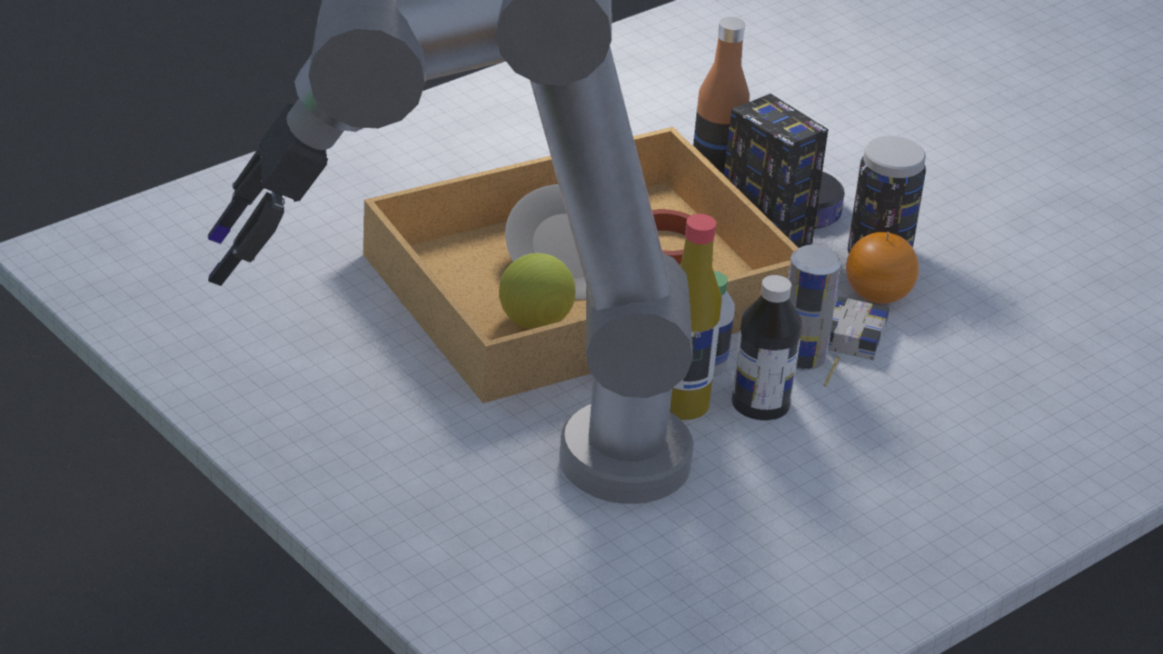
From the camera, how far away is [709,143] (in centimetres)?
307.0

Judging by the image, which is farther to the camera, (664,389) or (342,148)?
(342,148)

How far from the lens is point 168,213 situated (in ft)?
9.950

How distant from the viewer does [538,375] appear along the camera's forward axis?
110.25 inches

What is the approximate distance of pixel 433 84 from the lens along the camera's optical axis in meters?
4.808

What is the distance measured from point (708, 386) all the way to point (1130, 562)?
129.5 cm

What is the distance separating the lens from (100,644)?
3.568m

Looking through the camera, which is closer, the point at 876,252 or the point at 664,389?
the point at 664,389

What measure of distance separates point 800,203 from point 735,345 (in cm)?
21.4

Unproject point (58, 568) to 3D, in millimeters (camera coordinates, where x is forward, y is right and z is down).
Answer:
(3686, -729, 336)

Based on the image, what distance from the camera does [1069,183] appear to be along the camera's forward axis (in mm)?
3212

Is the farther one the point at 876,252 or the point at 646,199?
the point at 876,252

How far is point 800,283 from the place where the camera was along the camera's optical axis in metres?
2.802

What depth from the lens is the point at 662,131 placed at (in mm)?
3105

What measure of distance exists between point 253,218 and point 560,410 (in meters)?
0.452

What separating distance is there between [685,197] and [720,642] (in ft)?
2.479

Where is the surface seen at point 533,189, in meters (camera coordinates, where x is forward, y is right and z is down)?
(3.052, -0.055, -0.159)

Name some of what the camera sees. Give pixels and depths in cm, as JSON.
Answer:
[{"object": "jar", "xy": [889, 189], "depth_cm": 295.8}, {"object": "can", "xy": [814, 301], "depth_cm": 280.9}]
